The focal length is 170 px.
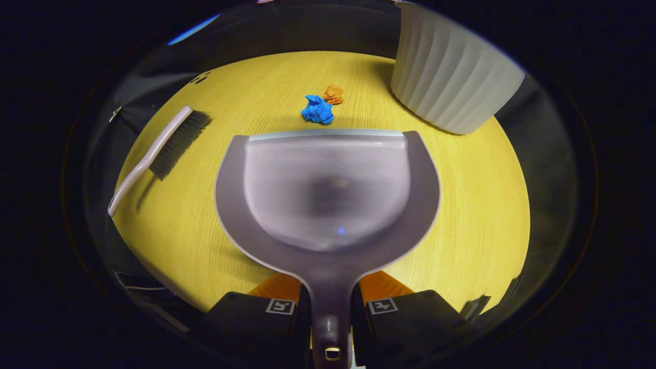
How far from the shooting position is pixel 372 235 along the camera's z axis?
0.140 meters

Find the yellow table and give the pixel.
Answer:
(471, 215)

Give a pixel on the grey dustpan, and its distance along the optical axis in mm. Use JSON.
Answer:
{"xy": [328, 189], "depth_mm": 155}

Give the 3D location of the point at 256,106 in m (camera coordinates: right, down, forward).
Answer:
(-0.118, -0.151, 0.216)

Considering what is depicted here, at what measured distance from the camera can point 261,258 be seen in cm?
10.3

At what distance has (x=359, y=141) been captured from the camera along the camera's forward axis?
0.161 metres

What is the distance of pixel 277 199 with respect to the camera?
15.3 centimetres

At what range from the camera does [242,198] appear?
5.75 inches

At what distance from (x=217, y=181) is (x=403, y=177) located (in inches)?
7.05

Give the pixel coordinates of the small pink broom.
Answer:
[159, 154]

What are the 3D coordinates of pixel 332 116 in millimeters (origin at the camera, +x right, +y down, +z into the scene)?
(4, -105, 192)

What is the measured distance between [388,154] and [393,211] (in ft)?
0.220

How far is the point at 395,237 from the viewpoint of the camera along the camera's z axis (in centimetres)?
12.6

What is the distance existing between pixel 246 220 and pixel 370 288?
12.1 cm

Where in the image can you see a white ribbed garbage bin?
(451, 87)

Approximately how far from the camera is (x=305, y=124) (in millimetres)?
198

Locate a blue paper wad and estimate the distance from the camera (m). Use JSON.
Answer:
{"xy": [318, 110], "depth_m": 0.182}

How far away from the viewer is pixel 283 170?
0.526 feet

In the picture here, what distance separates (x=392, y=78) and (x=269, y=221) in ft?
1.001

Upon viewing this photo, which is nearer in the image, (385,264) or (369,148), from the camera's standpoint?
(385,264)

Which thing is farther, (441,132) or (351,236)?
(441,132)

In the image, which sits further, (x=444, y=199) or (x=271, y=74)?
(x=271, y=74)
